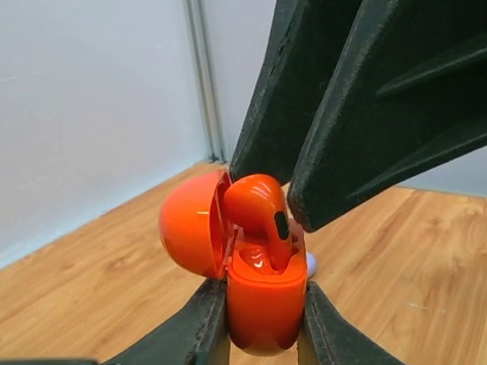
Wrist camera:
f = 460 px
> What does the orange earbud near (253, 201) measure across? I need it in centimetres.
Roughly 1.3 centimetres
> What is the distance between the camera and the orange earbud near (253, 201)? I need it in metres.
Roughly 0.115 metres
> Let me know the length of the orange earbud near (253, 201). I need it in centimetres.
Roughly 2.1 centimetres
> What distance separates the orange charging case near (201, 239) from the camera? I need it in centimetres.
Roughly 10.8 centimetres
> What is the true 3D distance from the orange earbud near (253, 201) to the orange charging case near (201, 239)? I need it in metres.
Roughly 0.016 metres
